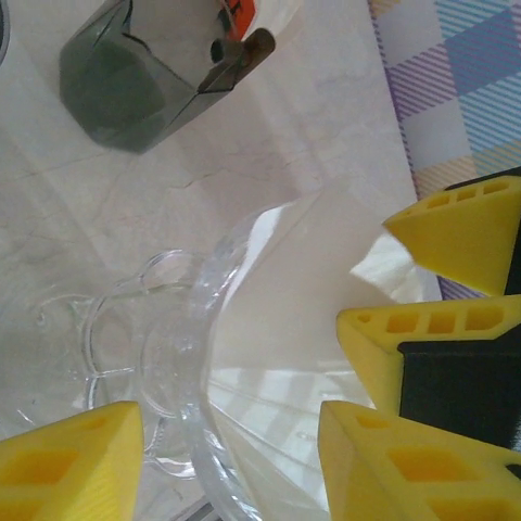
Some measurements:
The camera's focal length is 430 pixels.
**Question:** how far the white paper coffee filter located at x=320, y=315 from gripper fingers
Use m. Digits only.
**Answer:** 0.072

